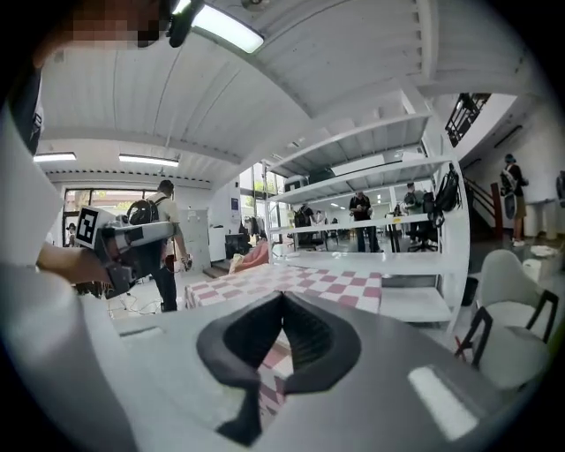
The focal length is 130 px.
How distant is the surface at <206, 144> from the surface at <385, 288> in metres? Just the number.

3.53

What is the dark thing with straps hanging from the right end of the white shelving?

A black backpack.

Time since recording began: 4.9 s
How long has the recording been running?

4.9 seconds

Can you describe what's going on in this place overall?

This is a bright indoor workspace with a white ribbed ceiling, long lights and tall windows, seen through a fisheye lens above a gripper. A table with a pink and white checked covering stands in front of a mostly empty white shelving unit. Several people are standing or walking around in the background, and there are pale chairs on the right.

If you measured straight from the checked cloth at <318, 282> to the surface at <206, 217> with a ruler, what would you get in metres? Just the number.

4.19

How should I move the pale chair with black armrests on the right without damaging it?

Hold it firmly by its frame or backrest and lift it rather than dragging it across the floor.

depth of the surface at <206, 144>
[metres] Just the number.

2.09

